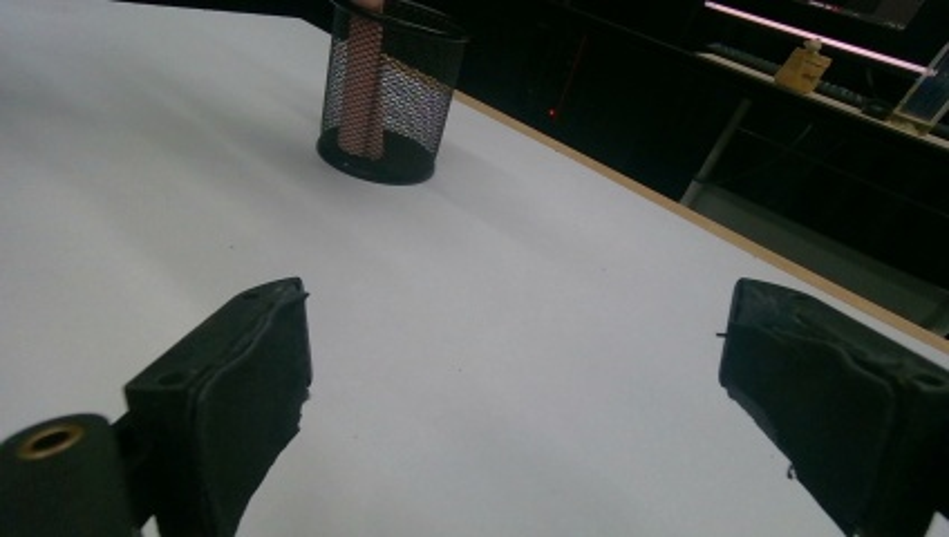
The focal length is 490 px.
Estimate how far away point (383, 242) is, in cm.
26.3
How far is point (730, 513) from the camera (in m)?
0.181
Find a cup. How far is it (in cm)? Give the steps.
Position in the image: (386, 95)
Endpoints: (326, 85), (450, 96)
Size in the image = √((450 - 326)² + (96 - 85)²) = 124 px
Physical size ≈ 7.8 cm
Distance from the camera = focal length × physical size / size in the image = 490 × 7.8 / 124 = 30.8 cm
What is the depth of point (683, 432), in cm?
20.9
